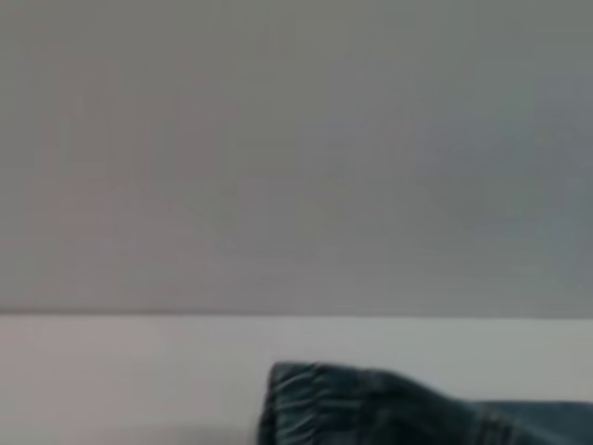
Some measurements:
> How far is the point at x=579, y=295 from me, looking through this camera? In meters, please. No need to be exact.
0.43
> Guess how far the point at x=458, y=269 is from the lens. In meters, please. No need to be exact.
0.40
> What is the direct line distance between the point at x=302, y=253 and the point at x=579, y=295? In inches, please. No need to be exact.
9
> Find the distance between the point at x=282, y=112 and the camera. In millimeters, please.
313
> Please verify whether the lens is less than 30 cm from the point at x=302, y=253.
No.
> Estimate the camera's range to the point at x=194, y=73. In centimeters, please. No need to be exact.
29
